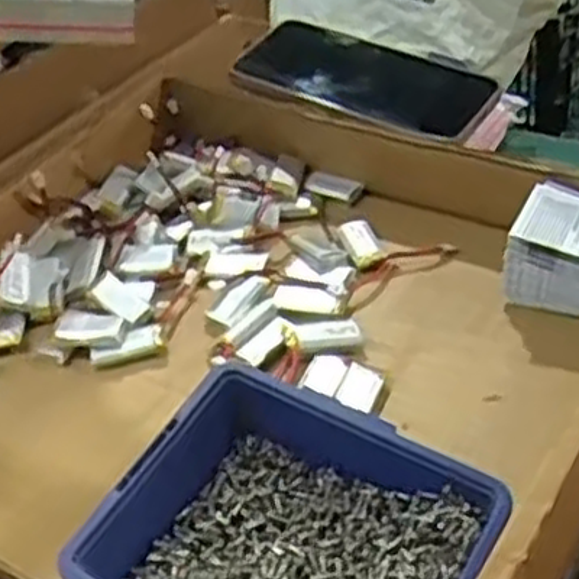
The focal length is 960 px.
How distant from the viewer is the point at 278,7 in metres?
1.363

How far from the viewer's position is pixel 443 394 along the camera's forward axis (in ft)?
1.594

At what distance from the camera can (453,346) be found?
51.5 centimetres

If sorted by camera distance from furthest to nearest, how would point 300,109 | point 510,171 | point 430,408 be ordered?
point 300,109 → point 510,171 → point 430,408

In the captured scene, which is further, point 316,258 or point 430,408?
point 316,258

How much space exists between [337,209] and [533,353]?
0.176 m

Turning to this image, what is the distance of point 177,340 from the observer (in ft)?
1.759

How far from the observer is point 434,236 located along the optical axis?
606 mm

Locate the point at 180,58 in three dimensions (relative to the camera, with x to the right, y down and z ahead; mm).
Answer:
(-73, -154, 652)

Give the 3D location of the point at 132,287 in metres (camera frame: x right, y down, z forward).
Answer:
(-0.090, -0.001, 0.557)

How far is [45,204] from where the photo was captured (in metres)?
0.591

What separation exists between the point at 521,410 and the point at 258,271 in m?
0.175

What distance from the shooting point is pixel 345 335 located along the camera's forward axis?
0.506 metres

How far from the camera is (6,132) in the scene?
0.655 meters

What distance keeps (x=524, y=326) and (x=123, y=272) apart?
23.2 cm

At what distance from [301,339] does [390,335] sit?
0.052 metres

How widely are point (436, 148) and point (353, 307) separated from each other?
108mm

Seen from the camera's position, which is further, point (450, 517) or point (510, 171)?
point (510, 171)

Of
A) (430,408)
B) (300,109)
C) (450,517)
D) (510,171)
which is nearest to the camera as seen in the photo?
(450,517)

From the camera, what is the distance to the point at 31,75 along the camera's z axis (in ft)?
2.108

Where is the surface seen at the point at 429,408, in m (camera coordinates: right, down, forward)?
(0.071, 0.060, 0.482)

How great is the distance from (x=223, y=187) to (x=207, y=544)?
27.6cm

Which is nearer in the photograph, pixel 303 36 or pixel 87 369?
pixel 87 369
